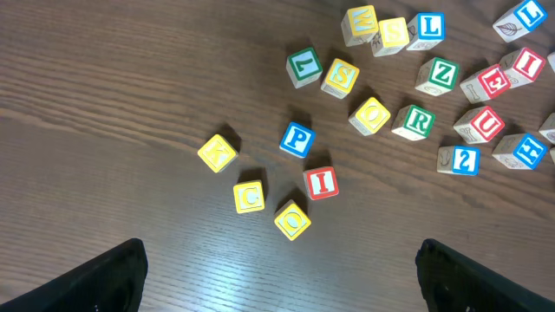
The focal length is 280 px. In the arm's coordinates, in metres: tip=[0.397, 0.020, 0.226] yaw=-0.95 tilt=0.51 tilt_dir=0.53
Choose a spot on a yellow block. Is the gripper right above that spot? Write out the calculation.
Yellow block: pixel (247, 191)
Where the gripper would land: (267, 195)
Offset right in the picture: about -0.022 m
Offset up in the picture: about 0.007 m
Picture right, in the arm's axes = (cos(yaw), sin(yaw)) = (cos(-0.95), sin(-0.95)) = (0.582, -0.813)
Picture up, in the arm's axes = (-sin(yaw), cos(yaw)) = (0.813, 0.582)
Move = offset right * picture right + offset up * picture up = -0.022 * (0.582, -0.813) + 0.007 * (0.813, 0.582) = (-0.007, 0.022) m
Target = tip + move = (0.397, 0.020) + (-0.007, 0.022) = (0.390, 0.042) m
Distance to move = sqrt((-0.007)^2 + 0.022^2) = 0.023 m
Lined up (within 0.02 m)? 0.023 >= 0.02, so no
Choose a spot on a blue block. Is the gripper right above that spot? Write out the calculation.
Blue block: pixel (299, 137)
Where the gripper would land: (267, 195)
Offset right in the picture: about 0.032 m
Offset up in the picture: about 0.065 m
Picture right, in the arm's axes = (cos(yaw), sin(yaw)) = (cos(-0.95), sin(-0.95)) = (0.582, -0.813)
Picture up, in the arm's axes = (-sin(yaw), cos(yaw)) = (0.813, 0.582)
Move = offset right * picture right + offset up * picture up = 0.032 * (0.582, -0.813) + 0.065 * (0.813, 0.582) = (0.071, 0.012) m
Target = tip + move = (0.397, 0.020) + (0.071, 0.012) = (0.468, 0.032) m
Distance to move = sqrt(0.071^2 + 0.012^2) = 0.072 m
Lined up (within 0.02 m)? 0.072 >= 0.02, so no
